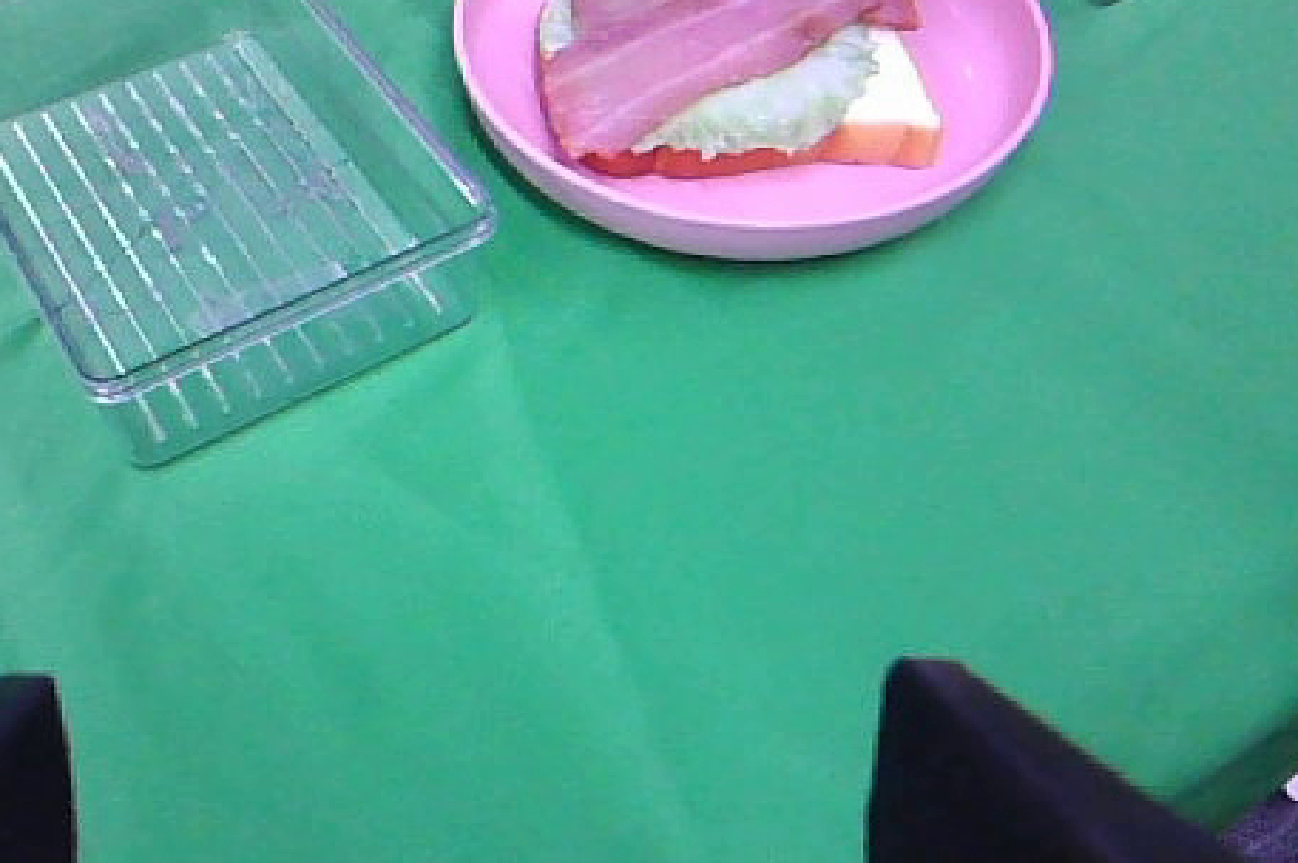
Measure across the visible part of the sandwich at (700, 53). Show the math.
Real size ~ 13.1 cm
Edge pixels: (541, 61), (904, 43)
Size in pixels = sqrt((904 - 541)**2 + (61 - 43)**2) = 363 px
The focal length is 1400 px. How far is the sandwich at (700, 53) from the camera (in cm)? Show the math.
Distance from the camera = focal length * real size / size in pixels = 1400 * 13.1 / 363 = 50.5 cm
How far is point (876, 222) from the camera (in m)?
0.453
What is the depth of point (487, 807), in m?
0.362
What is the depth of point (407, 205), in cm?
47.5
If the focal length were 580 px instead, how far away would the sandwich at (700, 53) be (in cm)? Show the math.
Distance from the camera = focal length * real size / size in pixels = 580 * 13.1 / 363 = 20.9 cm
